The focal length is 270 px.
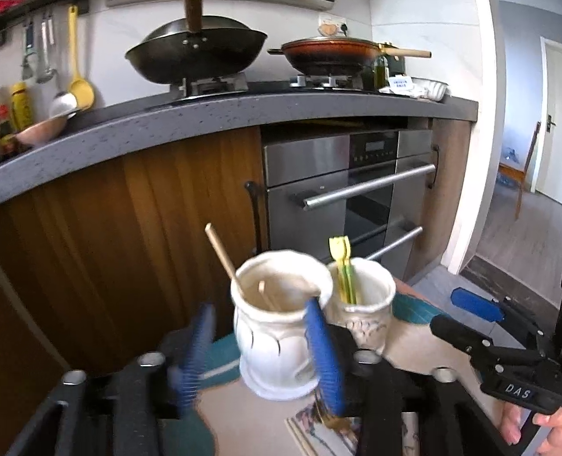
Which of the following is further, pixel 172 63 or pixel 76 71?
pixel 76 71

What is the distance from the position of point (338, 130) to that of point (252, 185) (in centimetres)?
24.0

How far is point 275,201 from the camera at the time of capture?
1.586ft

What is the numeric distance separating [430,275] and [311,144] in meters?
1.062

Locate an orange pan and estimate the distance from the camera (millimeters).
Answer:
(331, 52), 653 millimeters

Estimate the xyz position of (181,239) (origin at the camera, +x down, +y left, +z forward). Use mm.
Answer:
(17, 156, 407)

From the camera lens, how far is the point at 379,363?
0.072 m

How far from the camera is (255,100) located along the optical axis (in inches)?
13.92

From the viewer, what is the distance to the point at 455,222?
3.683ft

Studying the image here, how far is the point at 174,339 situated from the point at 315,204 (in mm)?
413

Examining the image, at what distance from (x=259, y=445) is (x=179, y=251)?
310mm

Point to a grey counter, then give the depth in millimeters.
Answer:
[217,109], 330 millimeters

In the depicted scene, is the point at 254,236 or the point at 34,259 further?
the point at 254,236

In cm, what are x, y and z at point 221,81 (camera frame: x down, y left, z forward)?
(-36.6, 14.2, 58.9)

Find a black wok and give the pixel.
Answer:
(195, 54)

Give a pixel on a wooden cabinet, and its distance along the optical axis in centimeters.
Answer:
[107, 223], 32.7 centimeters

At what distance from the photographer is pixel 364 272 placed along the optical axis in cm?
29.3

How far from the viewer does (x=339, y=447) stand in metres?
0.207

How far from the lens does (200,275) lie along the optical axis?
45.4 centimetres

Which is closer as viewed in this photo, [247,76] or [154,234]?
[154,234]

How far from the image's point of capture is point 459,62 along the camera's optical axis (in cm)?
81.1
